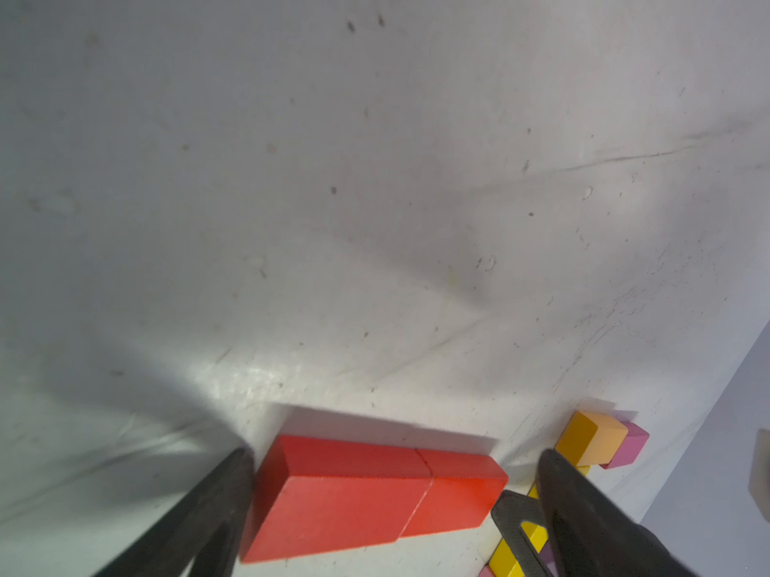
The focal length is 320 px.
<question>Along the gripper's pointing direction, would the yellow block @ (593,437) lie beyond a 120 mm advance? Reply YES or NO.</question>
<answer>NO</answer>
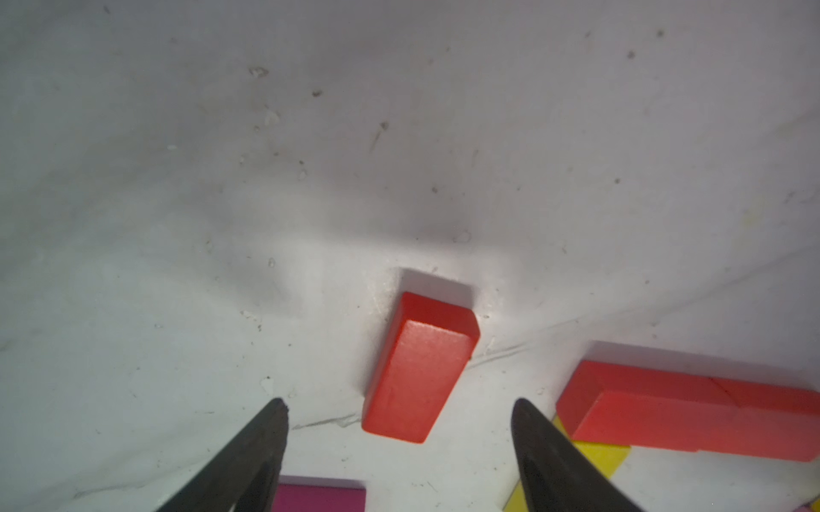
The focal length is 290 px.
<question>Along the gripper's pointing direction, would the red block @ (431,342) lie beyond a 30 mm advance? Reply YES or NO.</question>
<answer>NO</answer>
